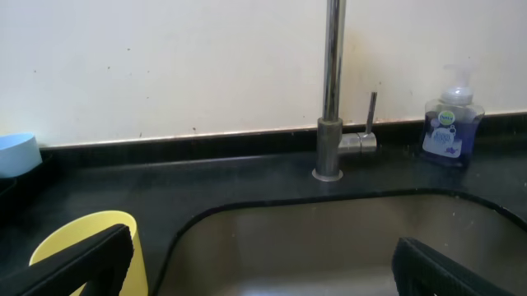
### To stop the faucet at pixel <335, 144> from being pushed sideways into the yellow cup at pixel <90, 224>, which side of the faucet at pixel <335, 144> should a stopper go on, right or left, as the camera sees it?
Left

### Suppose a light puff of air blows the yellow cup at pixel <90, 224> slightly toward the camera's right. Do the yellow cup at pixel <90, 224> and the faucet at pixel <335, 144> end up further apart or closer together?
Closer together

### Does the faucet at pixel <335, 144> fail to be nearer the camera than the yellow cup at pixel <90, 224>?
Yes

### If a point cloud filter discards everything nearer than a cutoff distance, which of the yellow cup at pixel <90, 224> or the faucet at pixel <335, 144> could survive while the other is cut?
The faucet

